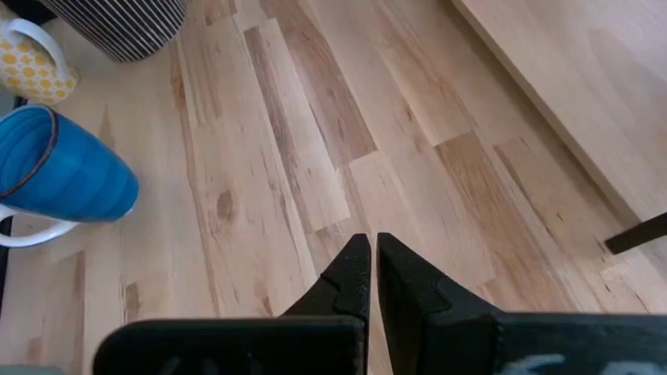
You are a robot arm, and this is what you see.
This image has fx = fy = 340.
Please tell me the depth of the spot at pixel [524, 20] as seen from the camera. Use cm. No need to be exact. Around 27 centimetres
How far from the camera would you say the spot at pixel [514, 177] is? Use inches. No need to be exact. Around 11 inches
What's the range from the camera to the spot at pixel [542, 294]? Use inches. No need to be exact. Around 9 inches
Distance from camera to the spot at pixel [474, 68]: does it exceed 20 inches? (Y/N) N
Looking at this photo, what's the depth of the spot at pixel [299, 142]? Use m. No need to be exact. Around 0.33 metres
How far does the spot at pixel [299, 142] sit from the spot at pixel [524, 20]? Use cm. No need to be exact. Around 22 centimetres
